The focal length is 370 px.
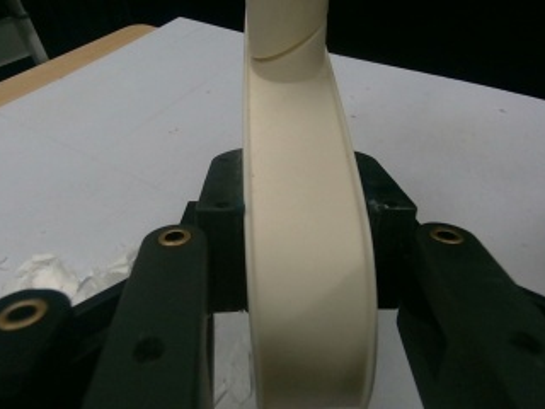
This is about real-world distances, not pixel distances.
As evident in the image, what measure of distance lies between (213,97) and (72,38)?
1.59m

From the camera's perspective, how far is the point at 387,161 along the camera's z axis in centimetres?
30.1

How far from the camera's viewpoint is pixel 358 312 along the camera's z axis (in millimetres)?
73

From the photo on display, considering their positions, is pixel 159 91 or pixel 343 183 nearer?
pixel 343 183

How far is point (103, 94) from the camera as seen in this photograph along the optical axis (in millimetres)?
386

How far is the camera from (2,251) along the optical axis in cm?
24.3

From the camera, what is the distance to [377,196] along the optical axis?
8.6cm

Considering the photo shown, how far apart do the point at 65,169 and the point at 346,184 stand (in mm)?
289

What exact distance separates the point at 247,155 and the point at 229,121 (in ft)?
0.88

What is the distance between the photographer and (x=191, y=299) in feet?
0.20

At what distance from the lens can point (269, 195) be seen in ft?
0.27

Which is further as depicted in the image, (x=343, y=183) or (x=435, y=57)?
(x=435, y=57)

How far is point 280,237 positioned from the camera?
76 mm

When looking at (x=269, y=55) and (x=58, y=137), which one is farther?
(x=58, y=137)

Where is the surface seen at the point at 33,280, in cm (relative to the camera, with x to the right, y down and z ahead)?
(-14.8, 4.7, 22.6)

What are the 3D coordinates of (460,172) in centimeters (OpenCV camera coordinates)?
(14.8, -2.5, 29.0)

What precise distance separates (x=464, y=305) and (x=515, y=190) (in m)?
0.26

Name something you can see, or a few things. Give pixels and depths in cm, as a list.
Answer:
- brush [305, 247]: 7.5 cm
